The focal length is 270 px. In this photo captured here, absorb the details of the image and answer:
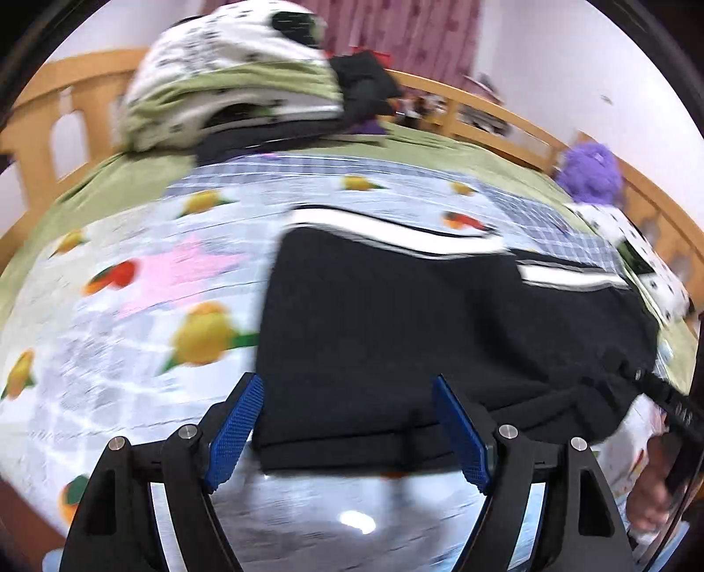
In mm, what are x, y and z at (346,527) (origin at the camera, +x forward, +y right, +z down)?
(119, -1, 130)

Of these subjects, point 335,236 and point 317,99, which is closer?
point 335,236

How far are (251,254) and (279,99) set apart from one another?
0.454 metres

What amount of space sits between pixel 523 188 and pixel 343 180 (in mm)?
728

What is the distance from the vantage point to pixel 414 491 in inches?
5.48

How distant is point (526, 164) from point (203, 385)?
5.103 feet

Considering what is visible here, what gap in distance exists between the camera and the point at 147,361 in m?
0.168

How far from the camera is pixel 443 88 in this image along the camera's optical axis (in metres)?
0.774

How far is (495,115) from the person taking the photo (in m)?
0.843

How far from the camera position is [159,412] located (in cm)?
14.4

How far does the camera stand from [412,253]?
258mm

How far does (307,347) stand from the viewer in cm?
17.8

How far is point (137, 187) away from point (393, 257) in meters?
0.507

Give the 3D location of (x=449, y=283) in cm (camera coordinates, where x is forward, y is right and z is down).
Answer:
(23.5, 9.3, -2.0)

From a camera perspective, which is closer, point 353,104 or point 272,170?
point 272,170

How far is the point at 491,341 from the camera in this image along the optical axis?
199mm

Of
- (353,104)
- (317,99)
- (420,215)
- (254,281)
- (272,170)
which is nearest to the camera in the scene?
(254,281)

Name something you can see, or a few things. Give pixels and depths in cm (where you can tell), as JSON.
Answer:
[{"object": "wooden bed rail", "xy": [484, 115]}, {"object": "purple plush toy", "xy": [589, 171]}, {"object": "fruit-print blanket", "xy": [133, 308], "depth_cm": 19.8}]
